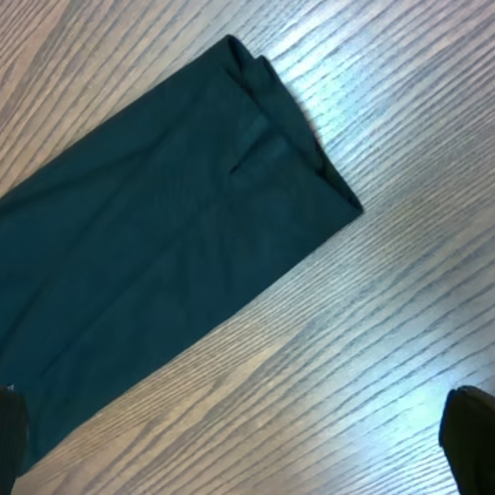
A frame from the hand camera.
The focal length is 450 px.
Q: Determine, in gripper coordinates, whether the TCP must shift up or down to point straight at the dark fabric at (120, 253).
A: down
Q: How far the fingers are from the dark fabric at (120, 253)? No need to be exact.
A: 0.25 m
